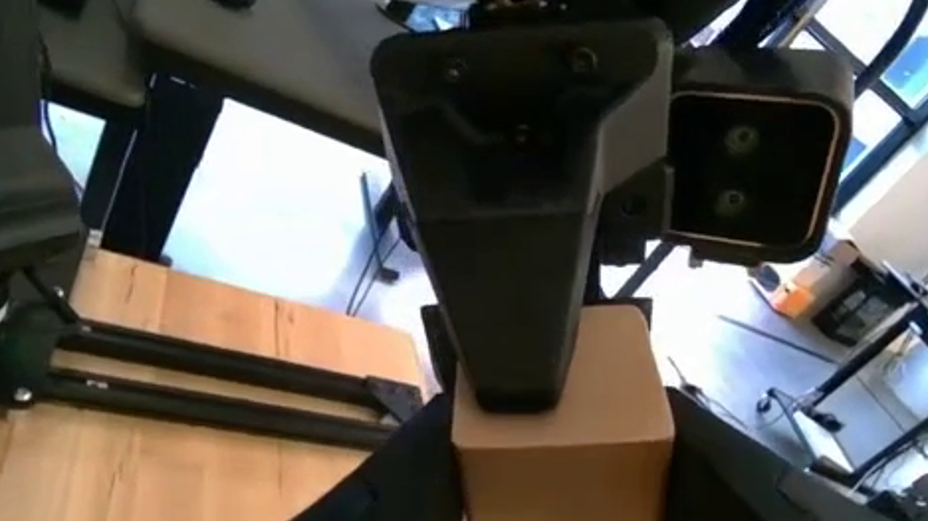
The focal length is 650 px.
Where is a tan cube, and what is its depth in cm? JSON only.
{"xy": [566, 466], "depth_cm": 9.2}
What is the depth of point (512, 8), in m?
0.137
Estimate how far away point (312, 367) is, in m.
0.616
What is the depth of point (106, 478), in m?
0.450
